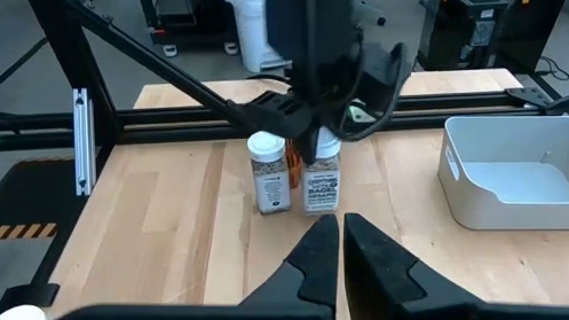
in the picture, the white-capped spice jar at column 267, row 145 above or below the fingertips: above
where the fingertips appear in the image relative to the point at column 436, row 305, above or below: above
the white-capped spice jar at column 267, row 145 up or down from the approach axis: down
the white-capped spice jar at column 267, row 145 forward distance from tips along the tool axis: 315 millimeters
